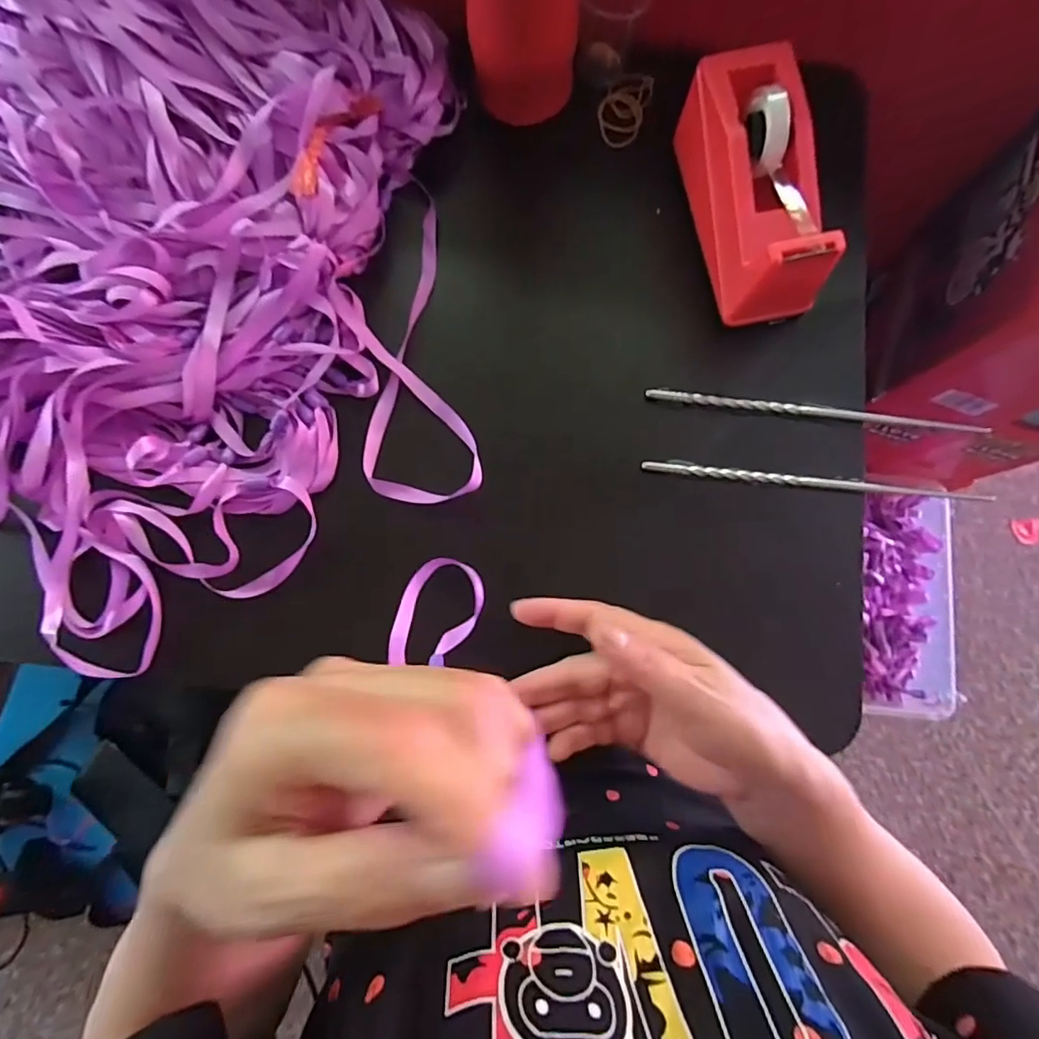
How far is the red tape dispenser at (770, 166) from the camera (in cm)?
35.3
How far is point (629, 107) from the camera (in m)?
0.403
